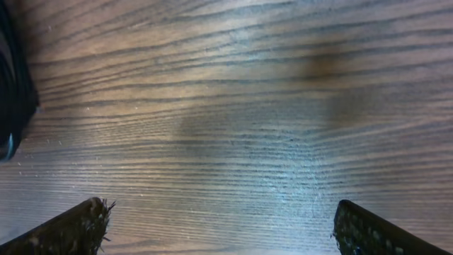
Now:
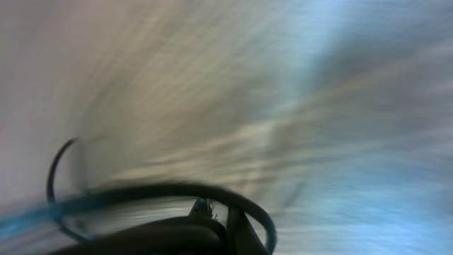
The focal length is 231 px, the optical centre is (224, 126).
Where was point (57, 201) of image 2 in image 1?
out of view
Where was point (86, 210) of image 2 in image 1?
out of view
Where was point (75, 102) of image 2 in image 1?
out of view
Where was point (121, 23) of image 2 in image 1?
out of view
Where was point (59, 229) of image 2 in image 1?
out of view
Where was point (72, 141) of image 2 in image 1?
out of view
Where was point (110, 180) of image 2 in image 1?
out of view
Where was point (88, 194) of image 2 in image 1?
out of view
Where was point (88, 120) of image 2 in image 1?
out of view
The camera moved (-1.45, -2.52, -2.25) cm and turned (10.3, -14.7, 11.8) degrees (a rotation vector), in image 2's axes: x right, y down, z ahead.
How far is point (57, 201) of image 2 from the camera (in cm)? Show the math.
Match in image 1: out of view, so can't triangulate
Estimated depth ≈ 31.4 cm
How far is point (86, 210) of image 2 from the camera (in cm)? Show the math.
Match in image 1: out of view, so can't triangulate
Estimated depth ≈ 28.5 cm
